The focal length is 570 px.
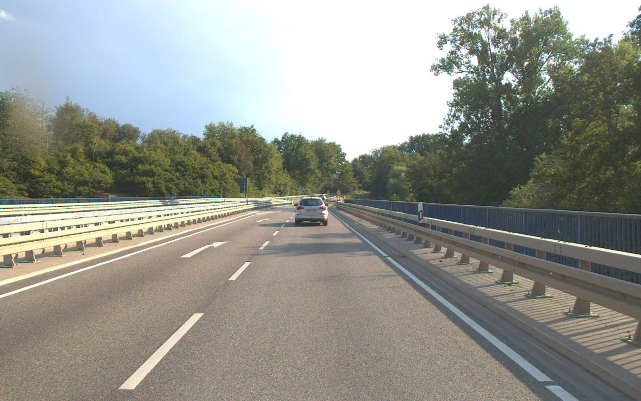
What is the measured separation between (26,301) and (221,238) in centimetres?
1099

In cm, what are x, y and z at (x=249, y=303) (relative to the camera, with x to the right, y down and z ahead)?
(-101, 140, 808)

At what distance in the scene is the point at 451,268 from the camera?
11138 millimetres

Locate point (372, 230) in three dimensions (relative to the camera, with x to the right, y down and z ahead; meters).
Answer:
(2.14, 1.17, 23.29)

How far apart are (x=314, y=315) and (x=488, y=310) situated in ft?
7.83

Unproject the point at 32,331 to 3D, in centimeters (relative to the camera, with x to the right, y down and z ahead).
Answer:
(-321, 139, 634)

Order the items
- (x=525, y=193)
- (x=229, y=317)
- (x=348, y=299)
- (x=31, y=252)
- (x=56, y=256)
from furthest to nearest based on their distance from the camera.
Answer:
(x=525, y=193) > (x=56, y=256) > (x=31, y=252) > (x=348, y=299) > (x=229, y=317)

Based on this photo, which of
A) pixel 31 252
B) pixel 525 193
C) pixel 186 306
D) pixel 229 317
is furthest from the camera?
pixel 525 193

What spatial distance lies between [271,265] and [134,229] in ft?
37.5

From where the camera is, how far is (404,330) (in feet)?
21.8

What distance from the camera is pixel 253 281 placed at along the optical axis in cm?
1009

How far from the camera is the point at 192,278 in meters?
10.4

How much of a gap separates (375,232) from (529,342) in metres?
16.2

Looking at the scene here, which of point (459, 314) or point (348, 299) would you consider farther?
point (348, 299)

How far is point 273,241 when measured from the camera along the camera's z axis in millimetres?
17896

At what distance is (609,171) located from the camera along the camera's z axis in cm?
3099

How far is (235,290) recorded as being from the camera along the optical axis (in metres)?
9.06

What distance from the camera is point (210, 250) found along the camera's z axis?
1531cm

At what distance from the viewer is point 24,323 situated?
6.93m

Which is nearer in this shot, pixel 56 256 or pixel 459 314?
pixel 459 314

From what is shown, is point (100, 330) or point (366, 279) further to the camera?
point (366, 279)

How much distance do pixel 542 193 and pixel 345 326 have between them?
3638 centimetres

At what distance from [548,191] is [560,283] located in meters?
26.8
